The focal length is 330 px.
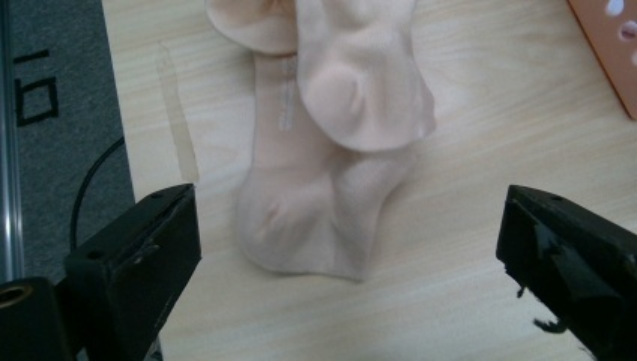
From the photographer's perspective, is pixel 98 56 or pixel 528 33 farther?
pixel 98 56

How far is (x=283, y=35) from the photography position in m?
0.187

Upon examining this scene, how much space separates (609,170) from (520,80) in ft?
0.219

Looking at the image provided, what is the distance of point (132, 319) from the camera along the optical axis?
0.064 meters

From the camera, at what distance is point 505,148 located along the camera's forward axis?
178 mm

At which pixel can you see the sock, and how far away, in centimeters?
(331,151), 17.9 centimeters

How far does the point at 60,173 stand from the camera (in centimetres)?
83.3

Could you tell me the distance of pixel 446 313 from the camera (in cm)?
16.2

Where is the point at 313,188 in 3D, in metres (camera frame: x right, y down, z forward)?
(-0.003, 0.004, 0.176)

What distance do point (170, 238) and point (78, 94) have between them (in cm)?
103.9

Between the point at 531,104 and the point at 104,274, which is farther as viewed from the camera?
the point at 531,104

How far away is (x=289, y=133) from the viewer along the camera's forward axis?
0.599ft

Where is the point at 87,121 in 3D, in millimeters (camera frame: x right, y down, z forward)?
(-613, -159, 860)

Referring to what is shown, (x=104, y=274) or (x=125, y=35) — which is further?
(x=125, y=35)

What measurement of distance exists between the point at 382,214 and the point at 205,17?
158 millimetres

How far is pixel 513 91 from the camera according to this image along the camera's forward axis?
0.604 feet

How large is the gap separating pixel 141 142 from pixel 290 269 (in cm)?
11.0

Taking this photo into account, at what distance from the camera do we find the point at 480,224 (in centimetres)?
17.0
